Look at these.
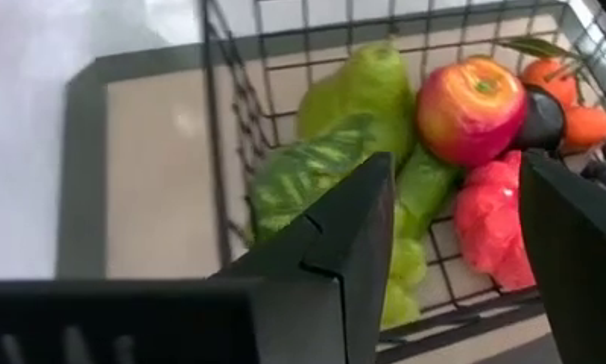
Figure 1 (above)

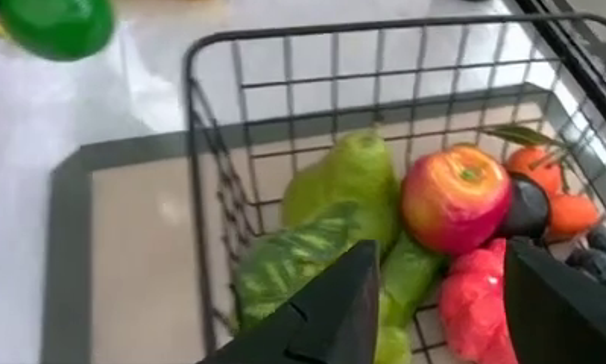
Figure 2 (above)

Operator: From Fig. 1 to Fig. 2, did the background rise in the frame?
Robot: no
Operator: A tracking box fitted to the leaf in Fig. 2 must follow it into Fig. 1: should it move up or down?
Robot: up
